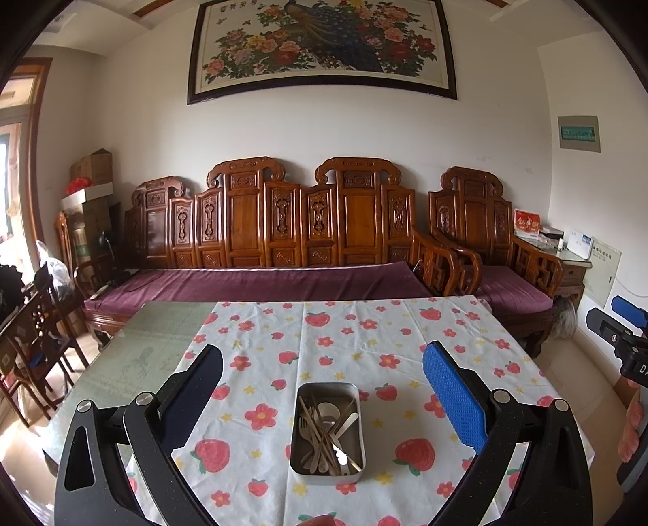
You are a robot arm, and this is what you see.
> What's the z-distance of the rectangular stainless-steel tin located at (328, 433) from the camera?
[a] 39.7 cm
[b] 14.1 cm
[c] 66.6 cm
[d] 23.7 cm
a
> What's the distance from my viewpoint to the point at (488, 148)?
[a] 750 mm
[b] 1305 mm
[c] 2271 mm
b
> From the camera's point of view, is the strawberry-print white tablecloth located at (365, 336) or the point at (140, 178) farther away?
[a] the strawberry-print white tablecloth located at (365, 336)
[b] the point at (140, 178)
b
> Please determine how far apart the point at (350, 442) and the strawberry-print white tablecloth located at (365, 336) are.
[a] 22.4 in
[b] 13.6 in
b
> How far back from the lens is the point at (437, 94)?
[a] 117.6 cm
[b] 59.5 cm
a
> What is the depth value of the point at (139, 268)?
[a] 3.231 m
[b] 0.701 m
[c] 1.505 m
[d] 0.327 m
c
